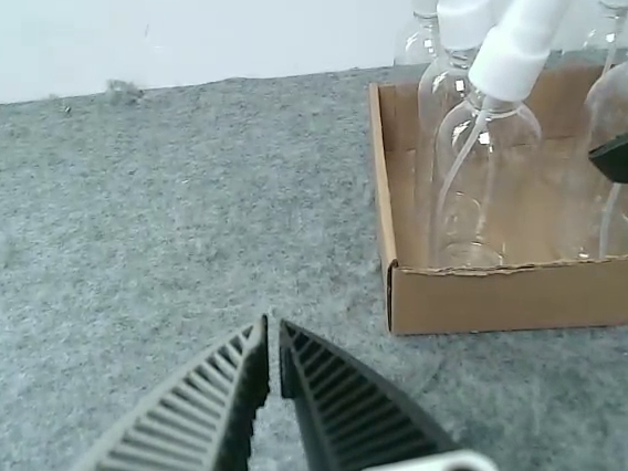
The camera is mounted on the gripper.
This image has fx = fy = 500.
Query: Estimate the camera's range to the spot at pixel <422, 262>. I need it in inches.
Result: 11.3
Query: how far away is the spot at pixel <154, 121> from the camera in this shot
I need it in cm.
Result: 44.0
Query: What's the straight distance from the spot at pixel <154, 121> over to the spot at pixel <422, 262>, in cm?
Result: 27.9
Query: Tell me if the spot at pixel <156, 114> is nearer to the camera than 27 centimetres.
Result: no
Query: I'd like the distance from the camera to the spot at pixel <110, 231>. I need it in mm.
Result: 346
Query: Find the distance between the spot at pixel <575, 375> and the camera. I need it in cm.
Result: 22.0
